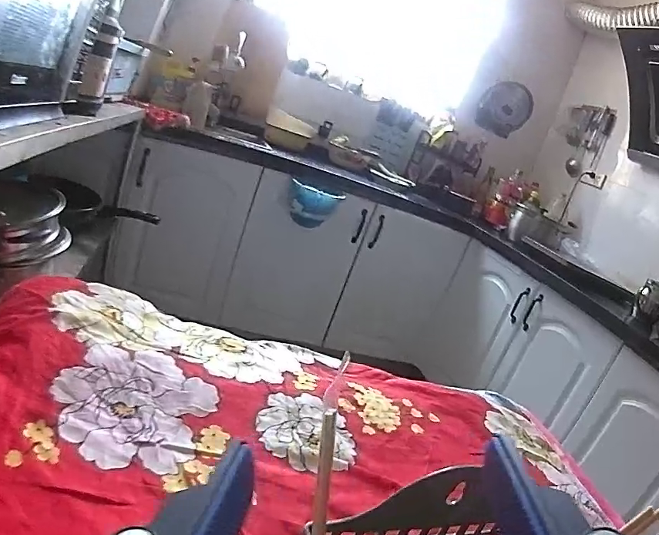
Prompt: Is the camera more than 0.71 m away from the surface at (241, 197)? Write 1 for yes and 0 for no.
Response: 1

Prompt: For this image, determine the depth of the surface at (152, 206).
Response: roughly 1.45 m

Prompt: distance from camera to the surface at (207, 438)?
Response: roughly 0.41 m

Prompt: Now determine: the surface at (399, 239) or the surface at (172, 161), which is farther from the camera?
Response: the surface at (399, 239)

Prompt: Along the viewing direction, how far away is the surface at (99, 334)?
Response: roughly 0.46 m

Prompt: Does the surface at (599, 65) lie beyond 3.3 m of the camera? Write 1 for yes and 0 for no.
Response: 0

